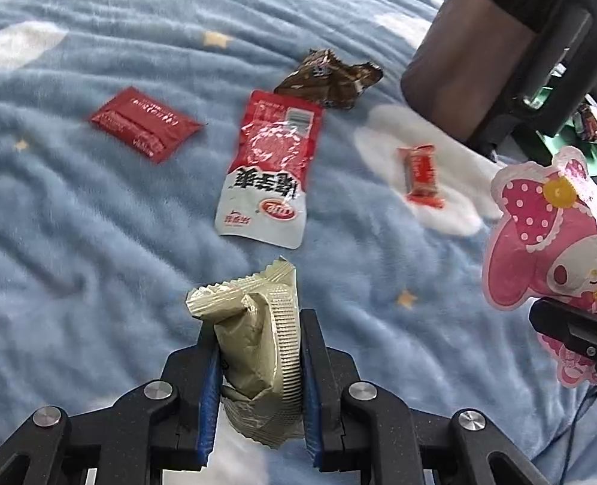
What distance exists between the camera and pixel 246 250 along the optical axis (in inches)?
9.39

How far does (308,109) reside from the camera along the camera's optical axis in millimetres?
302

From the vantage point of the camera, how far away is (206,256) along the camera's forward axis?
23.0 cm

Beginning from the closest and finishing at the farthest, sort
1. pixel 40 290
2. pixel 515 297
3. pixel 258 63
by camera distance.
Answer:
pixel 515 297, pixel 40 290, pixel 258 63

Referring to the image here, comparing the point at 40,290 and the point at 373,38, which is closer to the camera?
the point at 40,290

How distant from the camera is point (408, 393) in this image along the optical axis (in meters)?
0.22

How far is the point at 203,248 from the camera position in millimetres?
232

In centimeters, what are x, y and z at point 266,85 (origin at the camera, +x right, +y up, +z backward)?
(-2.7, 14.2, -31.2)

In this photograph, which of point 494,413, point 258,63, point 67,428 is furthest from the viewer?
point 258,63

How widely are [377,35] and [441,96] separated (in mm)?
157

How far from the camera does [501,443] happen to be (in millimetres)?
61

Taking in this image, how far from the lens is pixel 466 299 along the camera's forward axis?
0.26 m

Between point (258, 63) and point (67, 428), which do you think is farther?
point (258, 63)

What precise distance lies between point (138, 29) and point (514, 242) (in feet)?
1.31

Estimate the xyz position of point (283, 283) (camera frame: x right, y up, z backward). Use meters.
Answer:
(-0.004, -0.013, -0.112)

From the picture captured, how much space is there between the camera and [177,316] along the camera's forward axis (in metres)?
0.21

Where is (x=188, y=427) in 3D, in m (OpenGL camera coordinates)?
(-0.023, -0.040, -0.070)

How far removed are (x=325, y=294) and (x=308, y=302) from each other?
0.043 feet

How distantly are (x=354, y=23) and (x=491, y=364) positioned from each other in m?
0.43

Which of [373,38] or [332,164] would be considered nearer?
[332,164]

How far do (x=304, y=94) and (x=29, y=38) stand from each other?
34.1 cm

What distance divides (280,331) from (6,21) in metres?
0.55

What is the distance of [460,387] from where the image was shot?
22.4 centimetres
